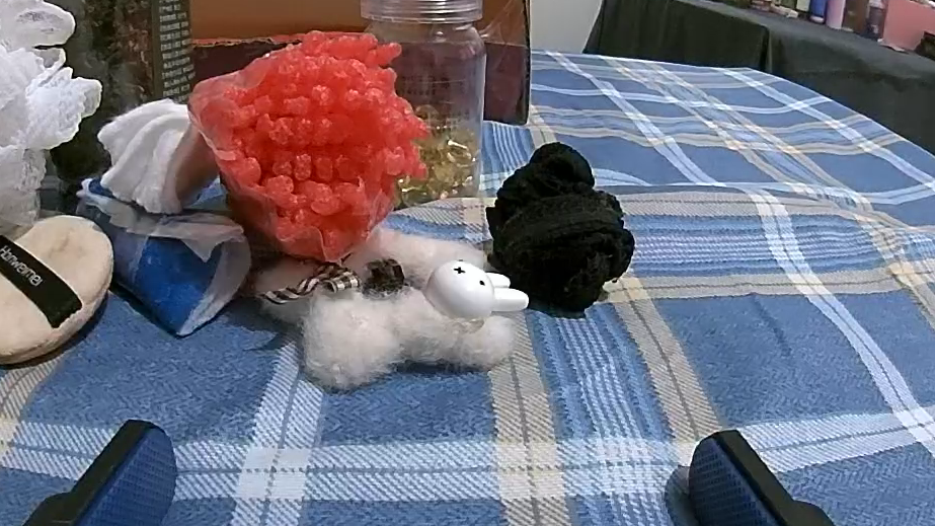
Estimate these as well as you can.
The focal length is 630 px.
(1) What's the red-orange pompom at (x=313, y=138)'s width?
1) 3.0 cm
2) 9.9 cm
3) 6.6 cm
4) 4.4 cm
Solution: 4
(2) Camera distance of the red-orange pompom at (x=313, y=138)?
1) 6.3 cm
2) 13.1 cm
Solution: 2
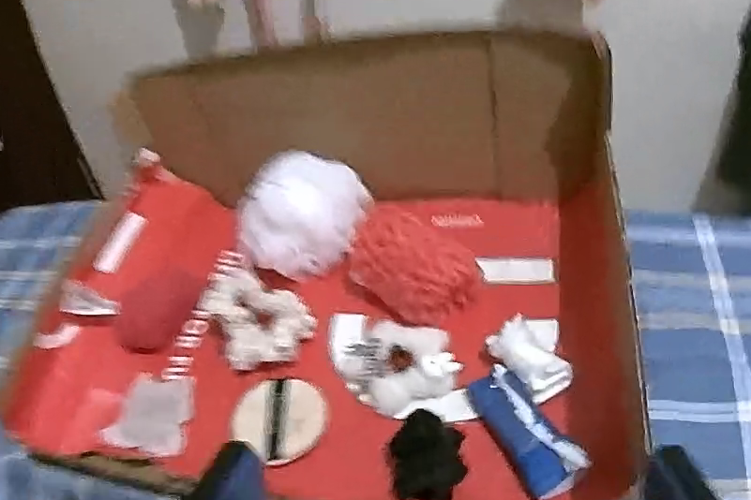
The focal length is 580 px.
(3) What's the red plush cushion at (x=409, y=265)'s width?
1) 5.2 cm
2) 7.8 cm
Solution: 2
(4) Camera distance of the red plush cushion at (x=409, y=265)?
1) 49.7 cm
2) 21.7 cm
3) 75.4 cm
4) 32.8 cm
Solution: 4
